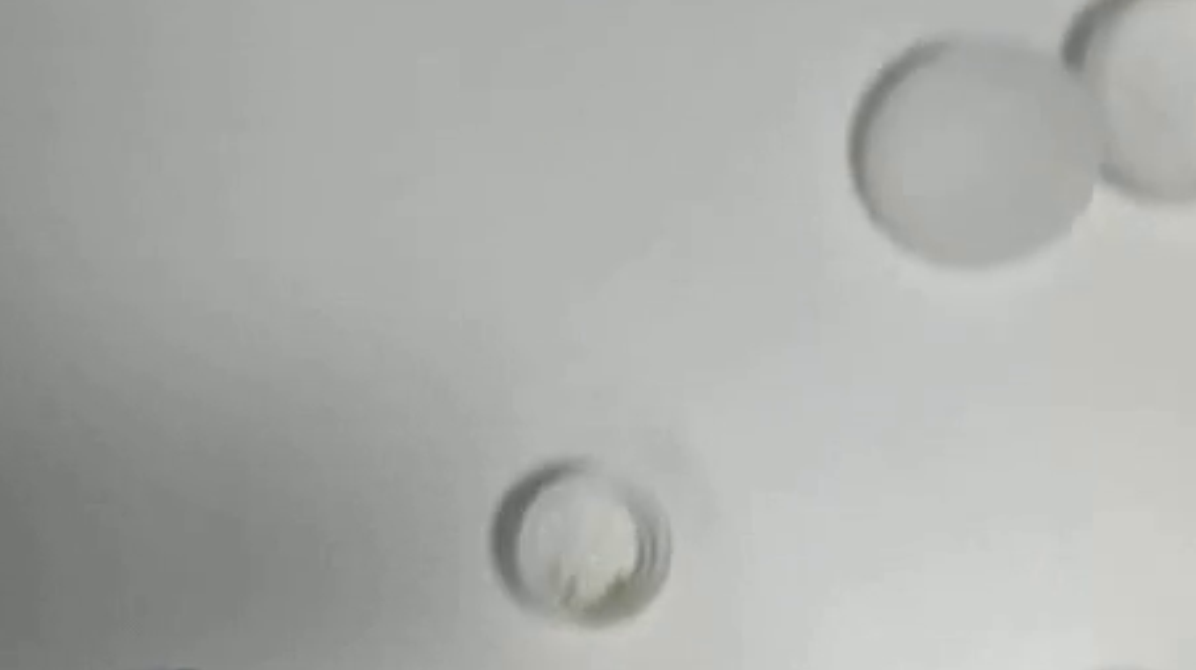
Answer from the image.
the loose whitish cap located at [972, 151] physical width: 1.8 inches.
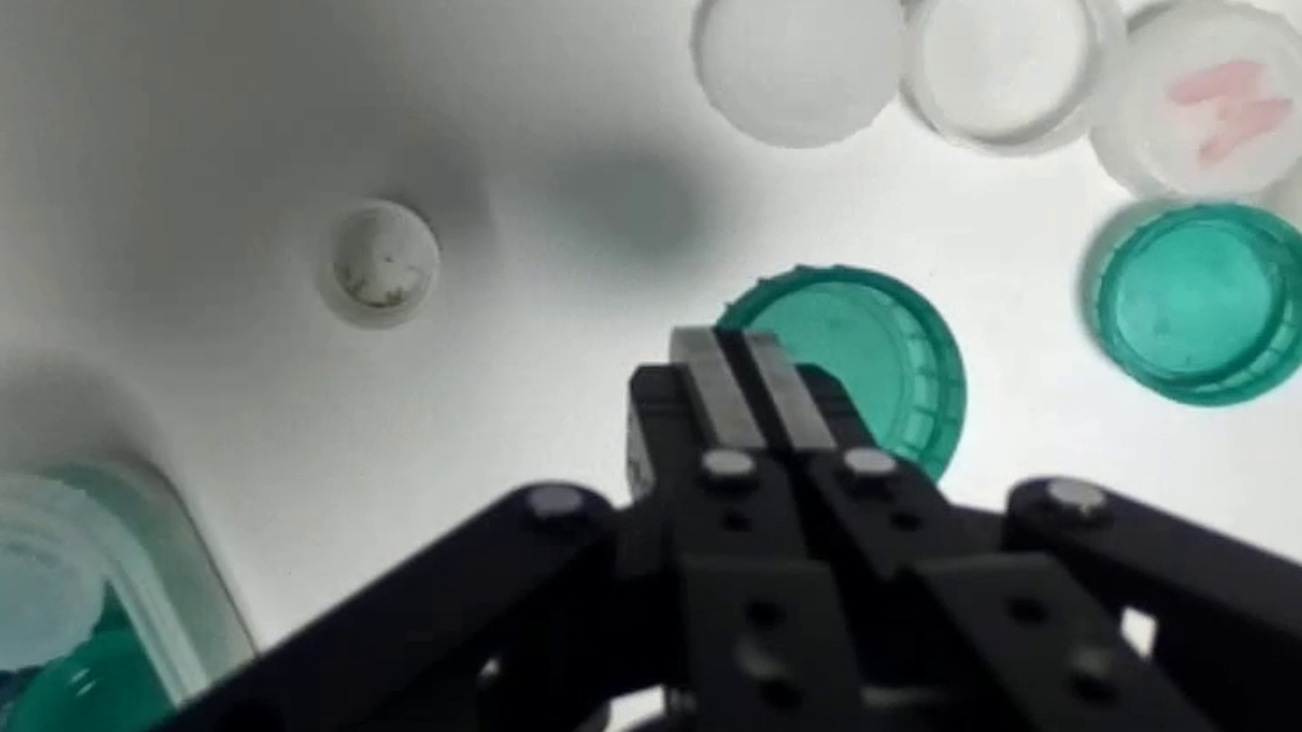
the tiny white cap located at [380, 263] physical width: 1.0 inches.
